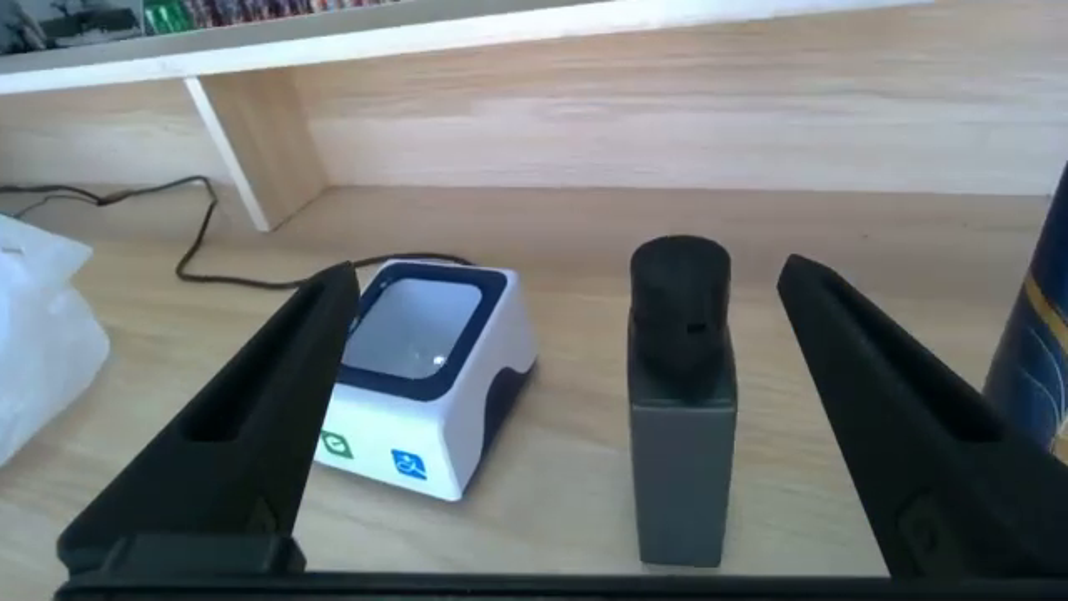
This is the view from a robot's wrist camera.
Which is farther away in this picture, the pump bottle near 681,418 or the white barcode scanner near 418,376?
It's the white barcode scanner.

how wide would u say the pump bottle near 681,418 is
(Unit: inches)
Close to 1.2 in.

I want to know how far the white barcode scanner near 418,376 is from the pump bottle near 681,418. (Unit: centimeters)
Just about 14.4 cm.

